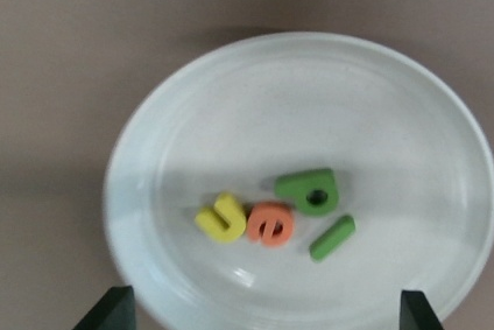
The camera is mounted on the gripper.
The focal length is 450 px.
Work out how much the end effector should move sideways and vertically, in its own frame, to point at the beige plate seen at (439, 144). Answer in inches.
3.3 in to the right, then 1.8 in up
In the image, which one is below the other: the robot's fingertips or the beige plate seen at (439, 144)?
the robot's fingertips
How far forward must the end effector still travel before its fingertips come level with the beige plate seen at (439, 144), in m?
0.076 m
